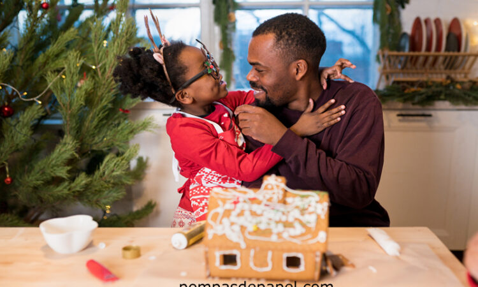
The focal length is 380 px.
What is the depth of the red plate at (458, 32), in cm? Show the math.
Edge pixels: (452, 18), (462, 51)
Physical span ≈ 23.6 cm
Span in the image = √((462 - 452)² + (51 - 18)²) = 34 px
Distance from the camera = focal length × physical span / span in the image = 380 × 23.6 / 34 = 263.8 cm
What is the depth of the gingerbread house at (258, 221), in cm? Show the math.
Edge pixels: (205, 227), (327, 227)
Physical span ≈ 24.2 cm
Span in the image = 327 - 205 = 122 px
Distance from the camera = focal length × physical span / span in the image = 380 × 24.2 / 122 = 75.4 cm
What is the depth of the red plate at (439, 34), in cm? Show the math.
Edge pixels: (438, 17), (441, 52)
Physical span ≈ 23.2 cm
Span in the image = √((441 - 438)² + (52 - 17)²) = 35 px
Distance from the camera = focal length × physical span / span in the image = 380 × 23.2 / 35 = 251.9 cm
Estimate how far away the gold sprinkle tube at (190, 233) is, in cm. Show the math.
Edge pixels: (171, 244), (205, 225)
Physical span ≈ 9.5 cm
Span in the image = √((205 - 171)² + (244 - 225)²) = 39 px
Distance from the camera = focal length × physical span / span in the image = 380 × 9.5 / 39 = 92.6 cm
